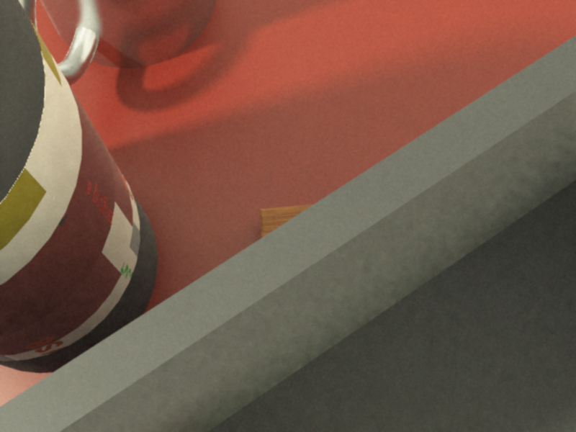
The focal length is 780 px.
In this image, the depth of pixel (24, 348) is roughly 25.6 centimeters.
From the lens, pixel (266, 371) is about 25.2 centimeters away.
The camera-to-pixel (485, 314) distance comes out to 31.5 centimeters.
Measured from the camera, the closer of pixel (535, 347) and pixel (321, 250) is pixel (321, 250).
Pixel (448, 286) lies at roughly 31.8 centimeters from the camera.
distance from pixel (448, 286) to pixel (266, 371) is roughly 10.0 centimeters
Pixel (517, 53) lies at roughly 35.4 centimeters from the camera.
